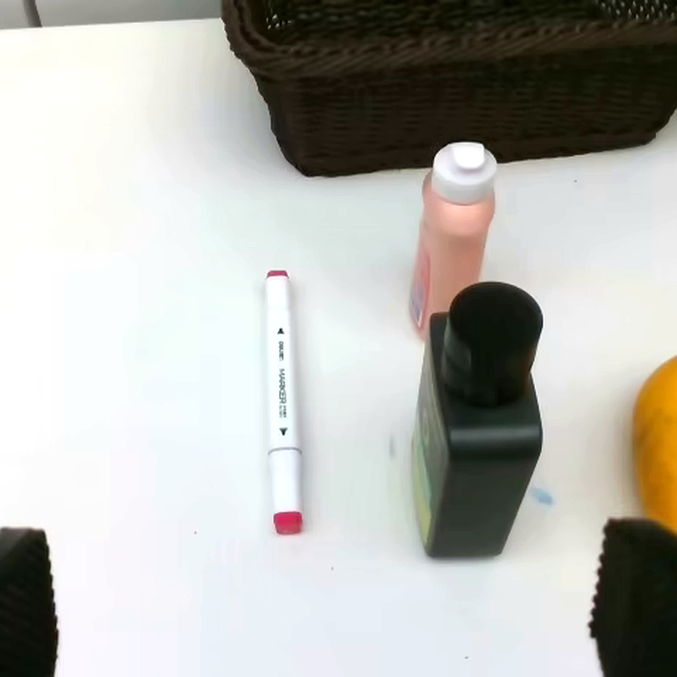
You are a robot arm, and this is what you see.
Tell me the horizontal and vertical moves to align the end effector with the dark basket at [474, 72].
In its own frame, the gripper should go toward the dark basket at [474, 72] by 9.4 cm right and 2.9 cm up.
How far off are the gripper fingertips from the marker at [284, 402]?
From the fingertips, the distance to the marker at [284, 402] comes to 29.2 cm.
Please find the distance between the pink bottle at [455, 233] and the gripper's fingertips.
The pink bottle at [455, 233] sits 28.3 cm from the gripper's fingertips.
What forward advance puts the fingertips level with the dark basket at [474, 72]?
The remaining forward travel before the fingers are even with the dark basket at [474, 72] is 38.0 cm.
